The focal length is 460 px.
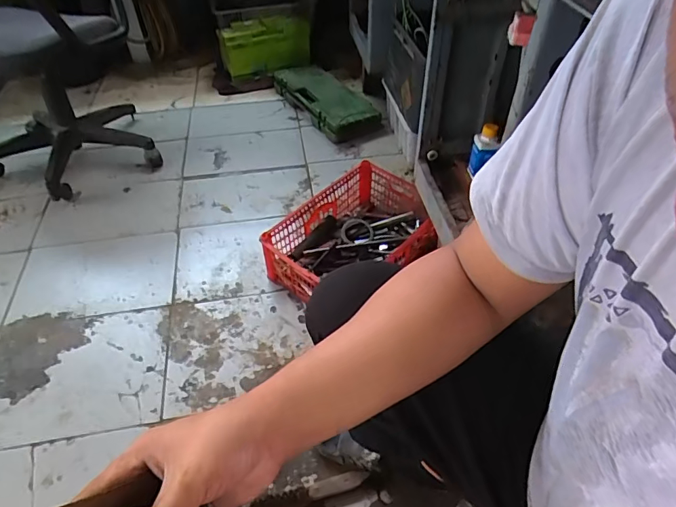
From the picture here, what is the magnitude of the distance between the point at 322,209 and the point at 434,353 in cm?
77.7

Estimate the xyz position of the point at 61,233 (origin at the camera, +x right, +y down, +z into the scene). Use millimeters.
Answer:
(-745, -54, 1239)

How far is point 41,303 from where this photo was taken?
3.549ft

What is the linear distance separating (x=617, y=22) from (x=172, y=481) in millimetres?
380

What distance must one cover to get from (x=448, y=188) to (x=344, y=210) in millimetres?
281

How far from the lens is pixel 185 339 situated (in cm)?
103.6

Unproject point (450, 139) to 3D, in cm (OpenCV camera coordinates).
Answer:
(24.1, -24.4, 98.2)

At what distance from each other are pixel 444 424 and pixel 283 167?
3.334ft

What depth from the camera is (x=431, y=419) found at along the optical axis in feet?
1.760

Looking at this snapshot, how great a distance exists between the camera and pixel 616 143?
0.237 metres

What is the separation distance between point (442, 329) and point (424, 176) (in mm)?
633

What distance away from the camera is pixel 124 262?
46.73 inches

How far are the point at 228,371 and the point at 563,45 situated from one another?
830 millimetres

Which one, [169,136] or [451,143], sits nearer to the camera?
[451,143]

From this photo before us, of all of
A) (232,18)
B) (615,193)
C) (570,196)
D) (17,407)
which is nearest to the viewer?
(615,193)

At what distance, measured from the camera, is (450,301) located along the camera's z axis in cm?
40.0

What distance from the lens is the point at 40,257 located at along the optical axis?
1184 mm

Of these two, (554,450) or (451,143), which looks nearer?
(554,450)

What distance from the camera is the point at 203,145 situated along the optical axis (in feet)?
4.795

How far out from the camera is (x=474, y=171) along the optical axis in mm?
1026

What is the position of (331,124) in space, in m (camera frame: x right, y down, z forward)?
(-0.020, -0.384, 1.367)

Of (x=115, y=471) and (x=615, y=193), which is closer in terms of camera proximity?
(x=615, y=193)

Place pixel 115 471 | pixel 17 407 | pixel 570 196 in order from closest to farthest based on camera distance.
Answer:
1. pixel 570 196
2. pixel 115 471
3. pixel 17 407
